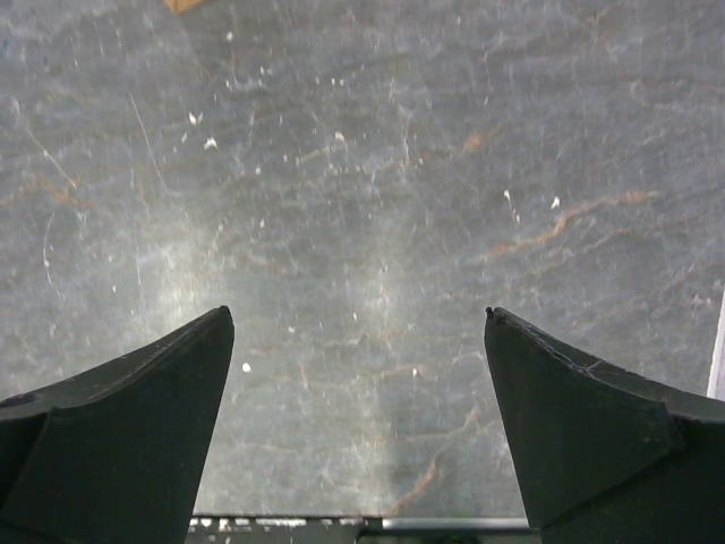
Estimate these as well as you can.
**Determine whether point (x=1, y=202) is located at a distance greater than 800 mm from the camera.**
Nope

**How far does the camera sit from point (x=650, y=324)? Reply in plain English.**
432 mm.

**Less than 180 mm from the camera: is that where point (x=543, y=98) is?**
Nope

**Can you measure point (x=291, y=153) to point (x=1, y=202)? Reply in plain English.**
251 mm

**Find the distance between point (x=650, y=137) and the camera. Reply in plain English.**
The camera is 407 mm from point (x=650, y=137).

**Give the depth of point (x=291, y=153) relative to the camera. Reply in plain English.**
Roughly 386 mm.

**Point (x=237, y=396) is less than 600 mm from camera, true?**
Yep

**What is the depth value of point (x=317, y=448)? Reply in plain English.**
Estimated at 424 mm.

